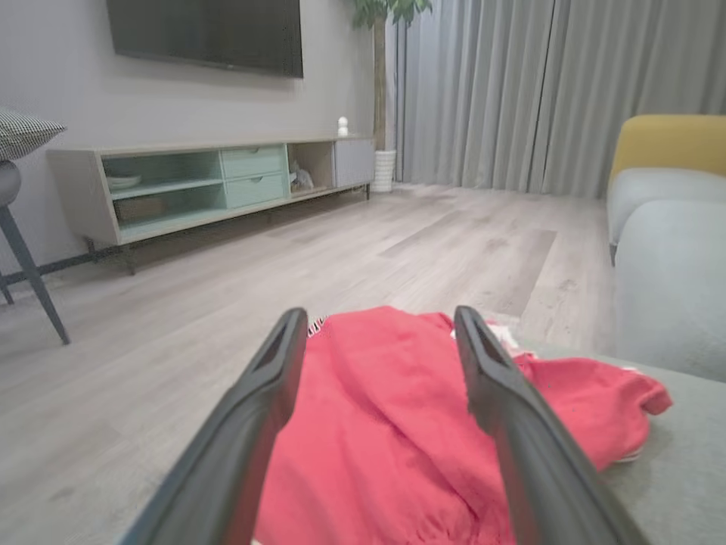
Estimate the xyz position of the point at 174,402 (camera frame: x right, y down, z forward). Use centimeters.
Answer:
(-44.9, 31.0, 87.8)

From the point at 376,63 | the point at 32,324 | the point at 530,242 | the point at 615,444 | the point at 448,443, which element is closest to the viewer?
the point at 448,443

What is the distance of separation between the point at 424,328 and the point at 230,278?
146.8cm

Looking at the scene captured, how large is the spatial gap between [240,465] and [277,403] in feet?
0.057

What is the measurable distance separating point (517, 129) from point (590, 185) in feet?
2.723

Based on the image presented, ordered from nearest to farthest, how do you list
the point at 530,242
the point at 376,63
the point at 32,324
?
the point at 32,324
the point at 530,242
the point at 376,63

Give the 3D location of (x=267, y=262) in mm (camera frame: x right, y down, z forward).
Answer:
(-445, -47, 1752)

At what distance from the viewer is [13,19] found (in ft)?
4.426

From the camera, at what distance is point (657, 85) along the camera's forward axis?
2770mm

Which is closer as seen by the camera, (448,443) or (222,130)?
(448,443)

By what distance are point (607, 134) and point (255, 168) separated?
288.8cm

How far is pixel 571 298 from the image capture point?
4.389ft

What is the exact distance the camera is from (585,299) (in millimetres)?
1334

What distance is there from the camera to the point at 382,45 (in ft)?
10.175

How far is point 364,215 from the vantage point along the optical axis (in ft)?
8.568

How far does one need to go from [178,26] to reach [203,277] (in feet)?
4.000

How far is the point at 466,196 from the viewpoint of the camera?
325.3cm

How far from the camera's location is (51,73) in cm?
149.0

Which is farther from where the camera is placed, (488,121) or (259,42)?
(488,121)

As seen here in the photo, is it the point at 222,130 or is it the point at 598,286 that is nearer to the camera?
the point at 598,286

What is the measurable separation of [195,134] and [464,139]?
2.536m

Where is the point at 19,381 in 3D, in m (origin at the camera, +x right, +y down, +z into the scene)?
(-0.904, 0.285, 0.957)

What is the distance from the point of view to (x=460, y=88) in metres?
3.536
